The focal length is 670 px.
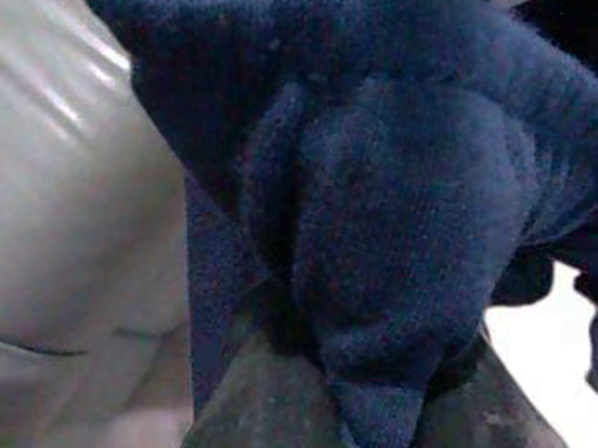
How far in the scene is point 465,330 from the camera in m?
0.062

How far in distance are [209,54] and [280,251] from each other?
0.067 feet

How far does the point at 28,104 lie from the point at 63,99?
0.074 feet

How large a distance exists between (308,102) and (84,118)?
397 millimetres

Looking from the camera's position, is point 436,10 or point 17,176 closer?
point 436,10

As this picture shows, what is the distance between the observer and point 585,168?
0.226 ft

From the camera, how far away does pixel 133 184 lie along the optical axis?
0.459 meters

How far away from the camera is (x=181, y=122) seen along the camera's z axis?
0.068 meters

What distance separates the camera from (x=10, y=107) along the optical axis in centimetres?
42.8

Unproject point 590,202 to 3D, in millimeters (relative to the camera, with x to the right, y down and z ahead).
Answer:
(32, -2, 74)

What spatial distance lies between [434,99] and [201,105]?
2.3cm

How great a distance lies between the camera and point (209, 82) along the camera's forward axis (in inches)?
2.51

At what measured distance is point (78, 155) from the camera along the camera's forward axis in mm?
431

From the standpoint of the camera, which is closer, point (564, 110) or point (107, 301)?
point (564, 110)

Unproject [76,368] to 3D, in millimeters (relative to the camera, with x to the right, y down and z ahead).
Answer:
(-179, 117, 528)

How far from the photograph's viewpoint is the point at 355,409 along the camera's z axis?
64 millimetres

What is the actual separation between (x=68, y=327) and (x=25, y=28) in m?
0.210

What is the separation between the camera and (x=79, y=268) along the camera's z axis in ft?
1.527

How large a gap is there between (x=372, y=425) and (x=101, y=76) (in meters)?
0.403

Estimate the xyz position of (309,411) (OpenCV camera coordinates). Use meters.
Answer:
(0.001, 0.018, 0.061)
